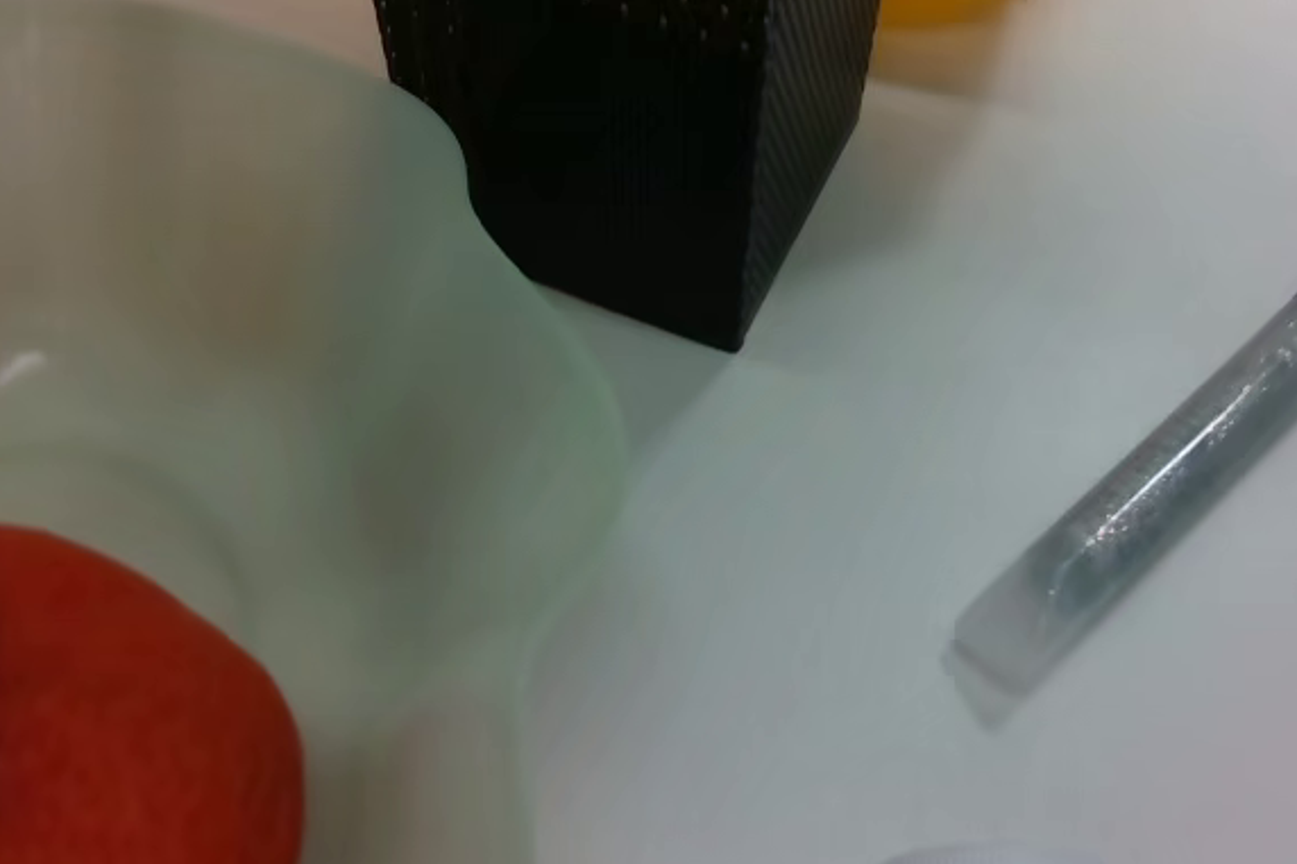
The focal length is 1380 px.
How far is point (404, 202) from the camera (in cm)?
22.5
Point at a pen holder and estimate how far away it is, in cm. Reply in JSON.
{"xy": [642, 53], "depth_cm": 21.6}
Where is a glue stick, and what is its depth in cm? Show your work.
Position in the image: (1173, 477)
Opposite edges: (1150, 433), (1218, 500)
Apparent size = √((1218 - 1150)² + (500 - 433)²) = 95 px
Actual size ≈ 1.7 cm
Depth = focal length · actual size / apparent size = 1380 · 1.7 / 95 = 24.7 cm
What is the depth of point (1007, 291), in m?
0.280
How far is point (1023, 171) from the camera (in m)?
0.299
